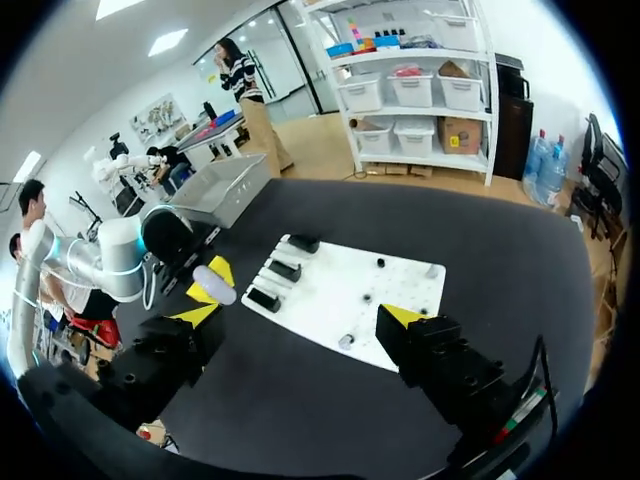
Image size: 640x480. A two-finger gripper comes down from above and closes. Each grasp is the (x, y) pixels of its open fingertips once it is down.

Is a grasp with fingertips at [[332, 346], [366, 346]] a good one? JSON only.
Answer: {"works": true}

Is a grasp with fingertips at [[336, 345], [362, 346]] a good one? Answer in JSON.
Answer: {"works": true}

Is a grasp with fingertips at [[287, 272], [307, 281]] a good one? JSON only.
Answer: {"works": false, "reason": "finger_hits_object"}

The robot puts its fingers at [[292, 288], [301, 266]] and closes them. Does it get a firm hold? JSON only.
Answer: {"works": true}

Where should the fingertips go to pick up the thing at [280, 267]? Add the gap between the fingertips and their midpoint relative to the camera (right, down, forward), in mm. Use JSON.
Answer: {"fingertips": [[282, 285], [294, 264]], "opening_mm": 41, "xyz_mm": [-30, 68, 340]}

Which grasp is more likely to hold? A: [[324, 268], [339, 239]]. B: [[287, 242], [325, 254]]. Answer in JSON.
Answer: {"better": "B", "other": "misses"}

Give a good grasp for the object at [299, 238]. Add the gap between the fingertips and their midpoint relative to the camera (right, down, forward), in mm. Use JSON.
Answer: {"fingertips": [[298, 260], [314, 234]], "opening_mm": 58, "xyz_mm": [-1, 24, 366]}

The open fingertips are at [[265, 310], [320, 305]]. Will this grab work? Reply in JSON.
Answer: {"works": false, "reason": "finger_hits_object"}

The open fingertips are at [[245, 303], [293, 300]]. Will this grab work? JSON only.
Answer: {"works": true}

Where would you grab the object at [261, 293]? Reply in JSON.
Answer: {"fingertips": [[261, 314], [273, 292]]}

